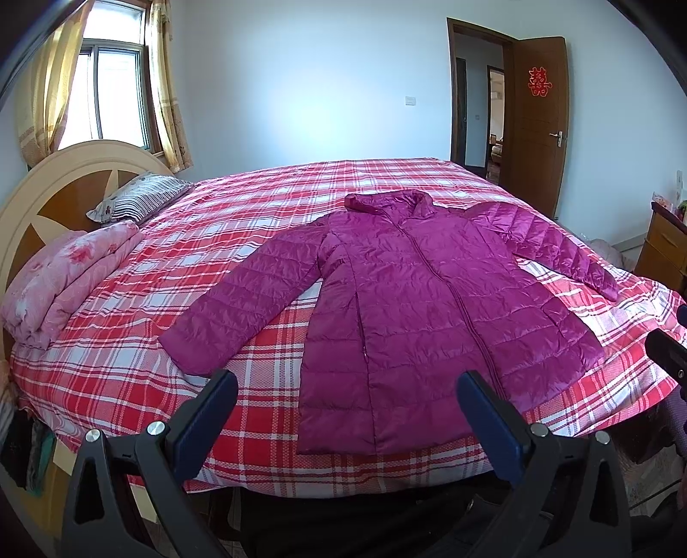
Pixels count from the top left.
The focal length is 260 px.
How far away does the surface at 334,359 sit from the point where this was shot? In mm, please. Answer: Depth: 296 mm.
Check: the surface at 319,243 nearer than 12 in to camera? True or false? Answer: False
